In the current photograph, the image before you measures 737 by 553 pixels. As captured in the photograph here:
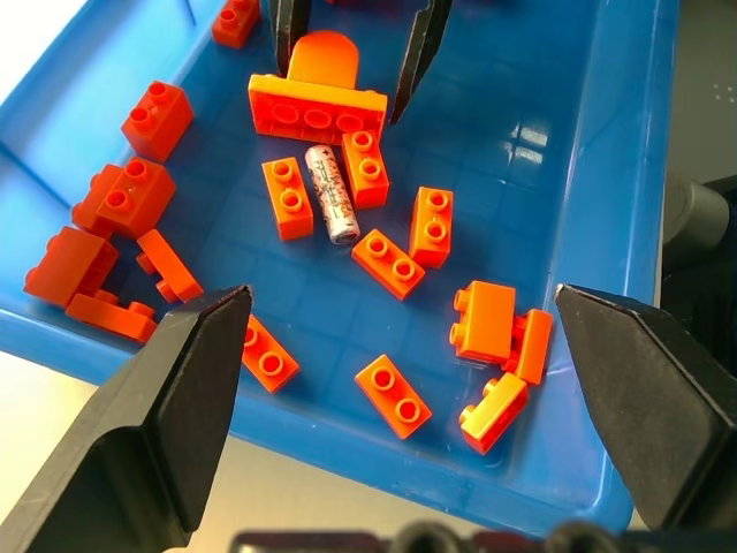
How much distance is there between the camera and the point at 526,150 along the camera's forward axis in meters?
0.228

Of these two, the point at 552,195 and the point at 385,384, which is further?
the point at 552,195

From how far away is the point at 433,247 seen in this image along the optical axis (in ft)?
0.601

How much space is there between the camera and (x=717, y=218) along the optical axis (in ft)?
1.167

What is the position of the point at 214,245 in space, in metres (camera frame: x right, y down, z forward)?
(-0.065, -0.014, 0.193)

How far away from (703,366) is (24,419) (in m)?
0.199

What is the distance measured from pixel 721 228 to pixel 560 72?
21.7cm

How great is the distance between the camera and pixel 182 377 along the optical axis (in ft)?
0.216

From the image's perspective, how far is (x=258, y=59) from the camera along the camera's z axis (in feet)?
0.761

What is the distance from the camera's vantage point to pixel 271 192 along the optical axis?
18.5 centimetres

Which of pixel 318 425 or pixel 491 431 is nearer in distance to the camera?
pixel 318 425

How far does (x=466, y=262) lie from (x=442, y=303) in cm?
2.3

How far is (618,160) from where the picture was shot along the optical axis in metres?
0.179

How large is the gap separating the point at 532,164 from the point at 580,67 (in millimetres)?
75

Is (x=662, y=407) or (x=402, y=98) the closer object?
(x=662, y=407)

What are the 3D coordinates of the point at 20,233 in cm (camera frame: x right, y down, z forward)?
(-12.2, -1.6, 15.9)

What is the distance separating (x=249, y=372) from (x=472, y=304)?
0.090m

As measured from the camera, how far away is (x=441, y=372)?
7.20 inches

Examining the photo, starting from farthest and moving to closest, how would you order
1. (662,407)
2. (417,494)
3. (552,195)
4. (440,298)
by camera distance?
(552,195)
(440,298)
(417,494)
(662,407)

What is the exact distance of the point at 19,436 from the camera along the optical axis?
0.160 meters

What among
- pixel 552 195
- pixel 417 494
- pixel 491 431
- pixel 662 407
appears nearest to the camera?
pixel 662 407

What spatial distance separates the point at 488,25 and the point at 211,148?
170 mm

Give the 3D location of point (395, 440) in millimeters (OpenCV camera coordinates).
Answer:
(11, 61, 170)
